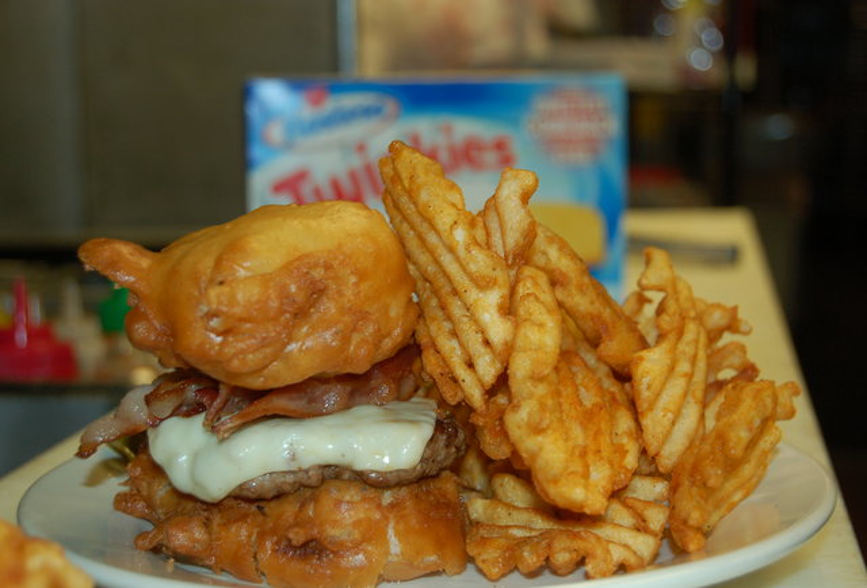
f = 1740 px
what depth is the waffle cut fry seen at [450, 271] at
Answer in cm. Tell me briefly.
Approximately 54.4 cm.

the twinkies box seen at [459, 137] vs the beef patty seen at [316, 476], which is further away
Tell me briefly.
The twinkies box is the farther one.

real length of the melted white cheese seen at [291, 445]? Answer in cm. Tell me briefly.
About 8.7 cm, I think.

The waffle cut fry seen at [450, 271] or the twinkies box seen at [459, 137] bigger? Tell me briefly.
The twinkies box is bigger in reality.

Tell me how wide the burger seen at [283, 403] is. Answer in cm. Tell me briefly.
I'd estimate 12.3 cm.

